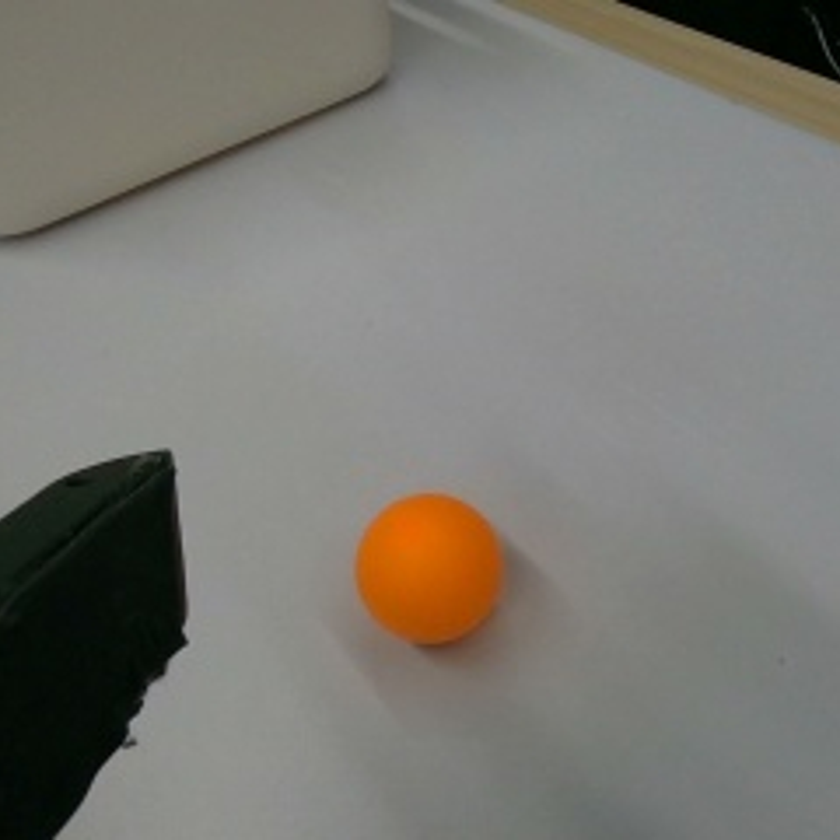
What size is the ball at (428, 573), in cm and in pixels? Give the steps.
True size ≈ 3.8 cm
Endpoints: (398, 633), (464, 502)
Apparent size = sqrt((464 - 398)^2 + (633 - 502)^2) = 147 px
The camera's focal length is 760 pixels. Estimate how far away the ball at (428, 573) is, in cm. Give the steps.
Distance = focal length * true size / apparent size = 760 * 3.8 / 147 = 19.6 cm
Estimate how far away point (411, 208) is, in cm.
35.2
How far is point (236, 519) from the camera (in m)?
0.247
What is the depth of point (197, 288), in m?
0.322
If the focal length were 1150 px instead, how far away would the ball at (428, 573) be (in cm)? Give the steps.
Distance = focal length * true size / apparent size = 1150 * 3.8 / 147 = 29.7 cm
